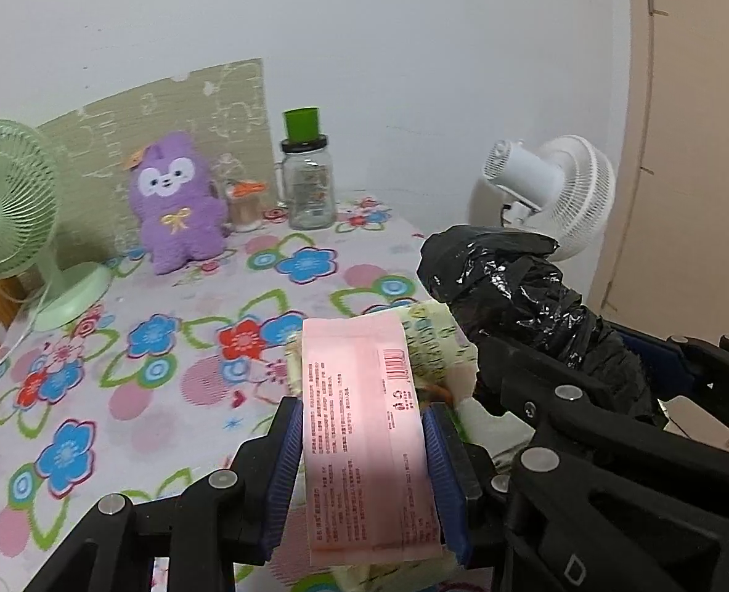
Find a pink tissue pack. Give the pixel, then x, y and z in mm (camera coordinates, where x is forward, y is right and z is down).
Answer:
(360,430), at (113, -1, 42)

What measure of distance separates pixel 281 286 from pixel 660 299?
1147 millimetres

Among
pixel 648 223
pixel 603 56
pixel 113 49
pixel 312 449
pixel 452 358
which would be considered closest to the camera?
pixel 312 449

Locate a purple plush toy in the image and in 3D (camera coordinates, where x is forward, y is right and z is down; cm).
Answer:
[178,202], at (49.4, -27.0, -13.9)

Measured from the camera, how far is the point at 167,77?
1.587 feet

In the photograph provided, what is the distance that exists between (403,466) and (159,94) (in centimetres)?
64.6

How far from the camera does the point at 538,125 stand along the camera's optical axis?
82.0 centimetres

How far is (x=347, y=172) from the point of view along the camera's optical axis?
70.9 centimetres

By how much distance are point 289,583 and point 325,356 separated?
0.17 m

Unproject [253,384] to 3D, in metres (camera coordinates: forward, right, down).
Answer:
(0.332, -0.102, 0.081)

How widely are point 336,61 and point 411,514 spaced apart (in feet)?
2.26

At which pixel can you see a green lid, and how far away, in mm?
(302, 125), 502 mm

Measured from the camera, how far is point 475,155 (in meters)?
0.80

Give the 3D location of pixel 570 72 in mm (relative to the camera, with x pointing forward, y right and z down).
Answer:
(767, 544, -595)

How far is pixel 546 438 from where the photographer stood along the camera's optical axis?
7.1 cm

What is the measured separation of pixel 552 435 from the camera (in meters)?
0.07

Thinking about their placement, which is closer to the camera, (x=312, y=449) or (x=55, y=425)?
(x=312, y=449)

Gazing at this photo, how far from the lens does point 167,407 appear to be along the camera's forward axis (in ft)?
1.02

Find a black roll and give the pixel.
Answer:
(517, 294)

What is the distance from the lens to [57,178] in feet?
1.12
